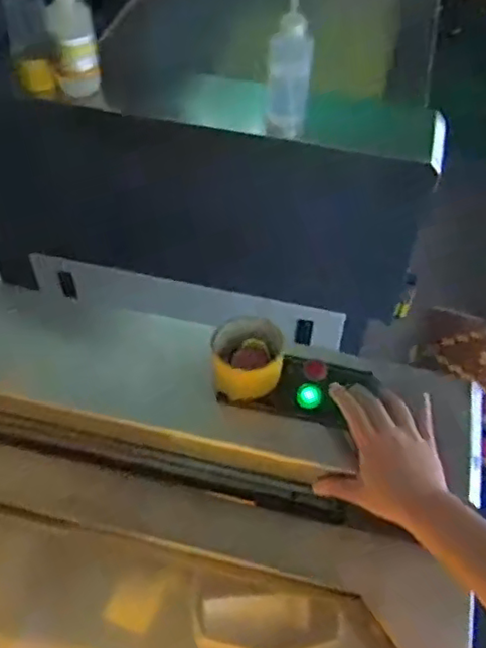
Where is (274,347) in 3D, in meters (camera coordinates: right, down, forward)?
(0.037, 0.028, 0.753)

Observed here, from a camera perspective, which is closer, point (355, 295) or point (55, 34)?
point (55, 34)

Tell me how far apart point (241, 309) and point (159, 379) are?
0.273m

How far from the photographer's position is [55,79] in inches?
45.74

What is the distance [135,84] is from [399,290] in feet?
4.369

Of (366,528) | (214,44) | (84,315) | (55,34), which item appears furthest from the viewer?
(214,44)

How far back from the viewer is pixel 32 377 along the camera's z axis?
1.563 meters

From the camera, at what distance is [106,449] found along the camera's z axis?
79.6 centimetres

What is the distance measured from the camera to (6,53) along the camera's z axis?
1143 millimetres

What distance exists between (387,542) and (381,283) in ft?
2.596

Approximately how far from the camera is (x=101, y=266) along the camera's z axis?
1.480 meters

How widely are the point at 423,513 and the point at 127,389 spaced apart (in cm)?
109.0

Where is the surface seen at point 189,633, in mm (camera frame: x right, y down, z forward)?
(-69, 399, 804)

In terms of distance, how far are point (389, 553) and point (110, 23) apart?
4.921ft

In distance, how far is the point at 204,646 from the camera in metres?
0.789

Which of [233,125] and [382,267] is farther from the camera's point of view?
[233,125]

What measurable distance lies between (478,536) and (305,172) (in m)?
0.919

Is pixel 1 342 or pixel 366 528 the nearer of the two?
pixel 366 528

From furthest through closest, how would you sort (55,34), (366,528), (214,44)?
1. (214,44)
2. (55,34)
3. (366,528)

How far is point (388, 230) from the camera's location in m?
1.293

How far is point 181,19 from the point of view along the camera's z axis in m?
2.036

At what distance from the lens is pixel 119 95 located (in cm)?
226.7

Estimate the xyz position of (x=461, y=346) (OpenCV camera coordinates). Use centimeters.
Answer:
(50.1, 5.2, 145.8)
